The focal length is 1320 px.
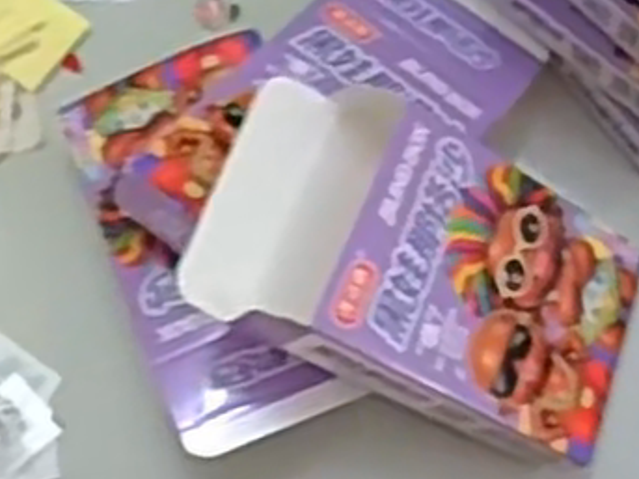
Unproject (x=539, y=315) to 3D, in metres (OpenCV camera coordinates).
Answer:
(0.059, 0.020, 0.352)

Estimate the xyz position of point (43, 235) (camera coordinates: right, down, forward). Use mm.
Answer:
(-85, -1, 417)

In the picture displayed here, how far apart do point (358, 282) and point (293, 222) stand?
0.029 meters

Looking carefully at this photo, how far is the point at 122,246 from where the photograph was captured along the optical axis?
1.264 feet

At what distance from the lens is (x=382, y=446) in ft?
1.243

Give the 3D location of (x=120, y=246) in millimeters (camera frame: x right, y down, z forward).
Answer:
(-57, 2, 385)

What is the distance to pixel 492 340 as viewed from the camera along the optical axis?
34.6 cm

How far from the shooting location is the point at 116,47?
0.437 m

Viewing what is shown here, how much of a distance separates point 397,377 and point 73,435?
109 millimetres

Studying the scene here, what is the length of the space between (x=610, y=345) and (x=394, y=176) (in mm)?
81

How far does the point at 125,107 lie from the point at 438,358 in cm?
12.9

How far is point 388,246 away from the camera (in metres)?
0.336

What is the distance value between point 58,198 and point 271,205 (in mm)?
100

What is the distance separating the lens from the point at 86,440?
1.292 feet

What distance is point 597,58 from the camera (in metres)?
0.377

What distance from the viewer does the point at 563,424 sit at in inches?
13.90

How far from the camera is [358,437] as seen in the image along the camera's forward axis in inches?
14.89

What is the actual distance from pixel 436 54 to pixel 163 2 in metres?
0.102
